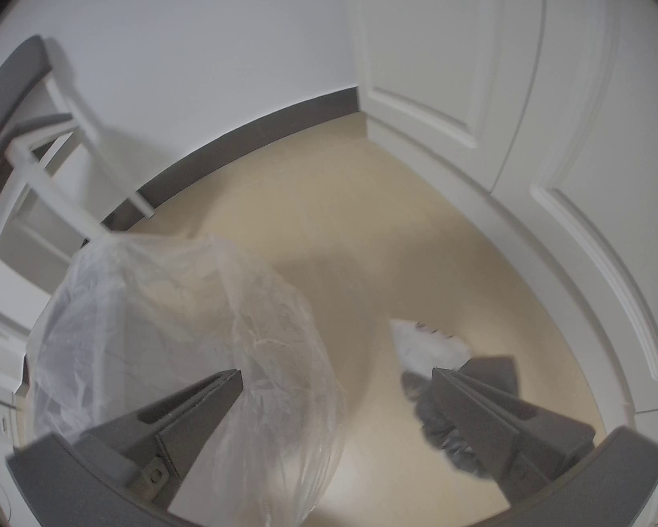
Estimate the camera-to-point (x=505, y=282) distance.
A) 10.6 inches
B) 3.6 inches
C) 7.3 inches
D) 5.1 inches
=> A
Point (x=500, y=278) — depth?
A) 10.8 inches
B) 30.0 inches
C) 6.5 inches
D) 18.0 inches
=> A
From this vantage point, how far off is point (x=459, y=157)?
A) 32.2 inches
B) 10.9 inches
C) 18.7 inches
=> B
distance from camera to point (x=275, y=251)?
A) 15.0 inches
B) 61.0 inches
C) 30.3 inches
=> A
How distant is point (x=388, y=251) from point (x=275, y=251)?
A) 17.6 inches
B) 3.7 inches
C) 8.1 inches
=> C
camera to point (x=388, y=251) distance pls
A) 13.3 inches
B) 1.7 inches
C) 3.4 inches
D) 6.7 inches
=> A
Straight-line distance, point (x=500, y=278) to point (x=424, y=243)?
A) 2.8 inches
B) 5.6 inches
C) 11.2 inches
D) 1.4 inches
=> B
